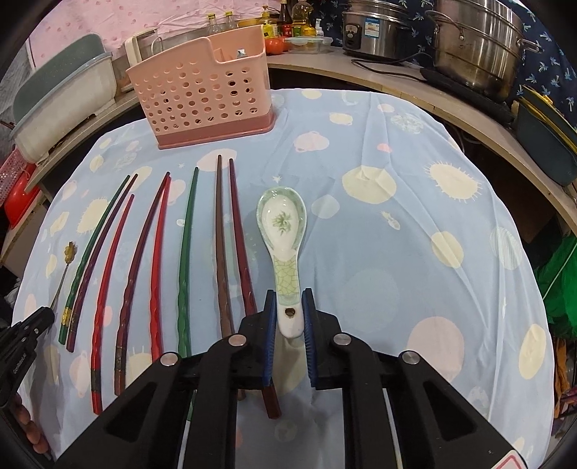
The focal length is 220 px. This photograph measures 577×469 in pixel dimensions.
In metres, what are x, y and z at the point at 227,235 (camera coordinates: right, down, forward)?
(-0.050, -0.006, 0.175)

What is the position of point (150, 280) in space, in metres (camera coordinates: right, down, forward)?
(-0.114, 0.031, 0.156)

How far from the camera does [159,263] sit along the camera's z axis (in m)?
0.163

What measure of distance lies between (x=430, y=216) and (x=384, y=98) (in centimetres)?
27.7

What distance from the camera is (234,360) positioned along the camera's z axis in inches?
2.73

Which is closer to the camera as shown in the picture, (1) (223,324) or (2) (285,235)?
(1) (223,324)

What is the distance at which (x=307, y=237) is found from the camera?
0.545ft

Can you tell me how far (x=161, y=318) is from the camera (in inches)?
5.41

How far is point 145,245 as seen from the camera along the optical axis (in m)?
0.176

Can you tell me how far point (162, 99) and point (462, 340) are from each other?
400 millimetres

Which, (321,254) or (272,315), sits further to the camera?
(321,254)

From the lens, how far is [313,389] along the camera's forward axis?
0.357 ft

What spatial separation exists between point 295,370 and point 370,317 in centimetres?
5.7

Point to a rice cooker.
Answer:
(375,28)

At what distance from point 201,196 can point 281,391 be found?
0.183m

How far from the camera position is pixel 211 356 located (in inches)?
2.64

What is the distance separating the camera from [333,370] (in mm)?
66

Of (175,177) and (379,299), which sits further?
(175,177)
